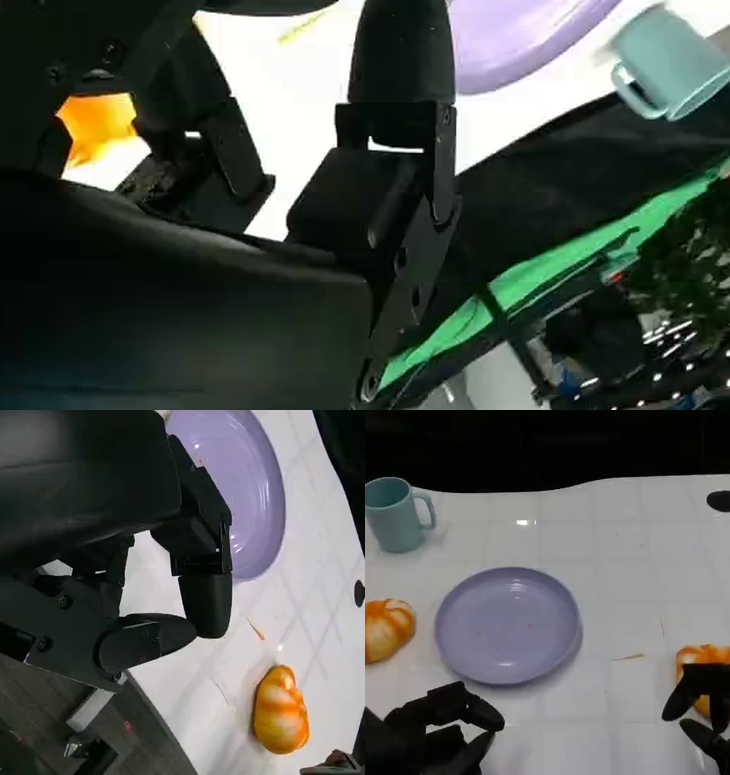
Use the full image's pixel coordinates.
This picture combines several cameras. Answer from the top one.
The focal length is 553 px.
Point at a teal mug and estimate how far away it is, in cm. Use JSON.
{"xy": [664, 63], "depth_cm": 52.8}
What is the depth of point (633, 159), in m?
1.006
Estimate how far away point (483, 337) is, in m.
1.188
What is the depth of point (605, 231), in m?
0.995
